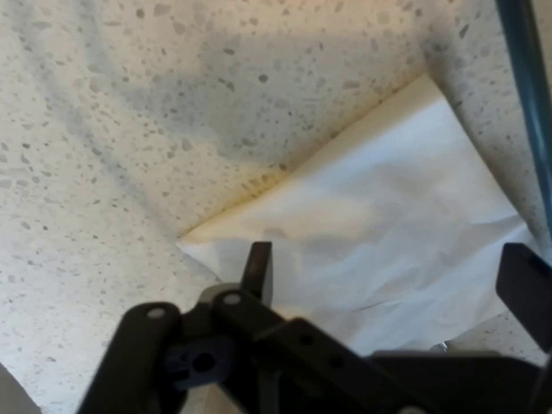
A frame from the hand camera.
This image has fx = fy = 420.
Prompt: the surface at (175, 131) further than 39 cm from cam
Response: nope

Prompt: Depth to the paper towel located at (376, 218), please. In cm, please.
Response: 16.8 cm from the camera.

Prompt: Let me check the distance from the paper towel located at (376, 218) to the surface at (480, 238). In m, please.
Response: My estimate is 0.044 m.

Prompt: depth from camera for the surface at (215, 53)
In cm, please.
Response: About 14.7 cm from the camera.

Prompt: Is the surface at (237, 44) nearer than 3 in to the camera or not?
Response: nope

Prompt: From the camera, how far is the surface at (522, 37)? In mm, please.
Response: It's about 114 mm away.

